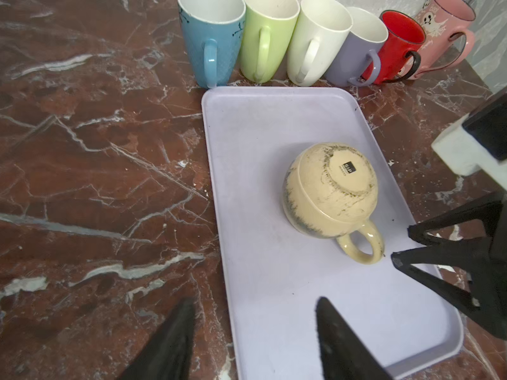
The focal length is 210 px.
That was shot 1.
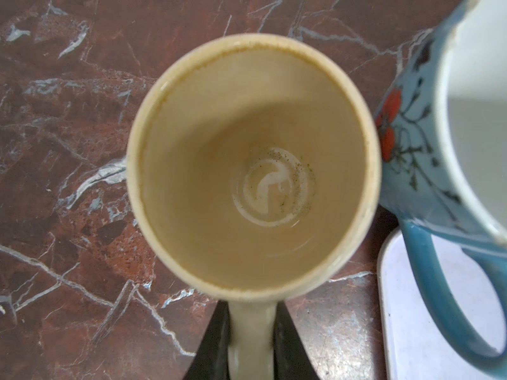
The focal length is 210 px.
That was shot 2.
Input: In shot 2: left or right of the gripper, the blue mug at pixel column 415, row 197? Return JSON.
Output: {"result": "right"}
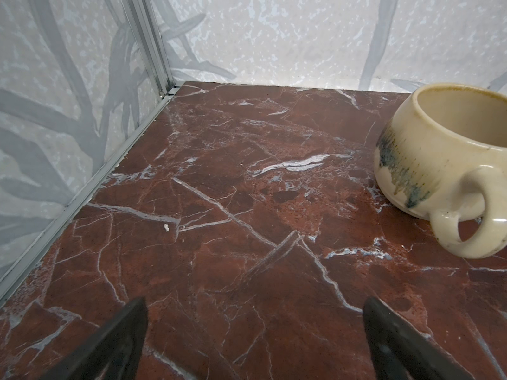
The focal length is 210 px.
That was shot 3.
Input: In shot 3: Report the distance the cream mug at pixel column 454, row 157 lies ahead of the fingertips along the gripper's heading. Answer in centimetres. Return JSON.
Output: {"result_cm": 7.2}
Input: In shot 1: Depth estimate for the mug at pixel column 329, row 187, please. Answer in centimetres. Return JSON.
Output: {"result_cm": 20.4}
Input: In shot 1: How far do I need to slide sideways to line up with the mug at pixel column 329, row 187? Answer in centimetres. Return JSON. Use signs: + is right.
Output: {"right_cm": 7.1}
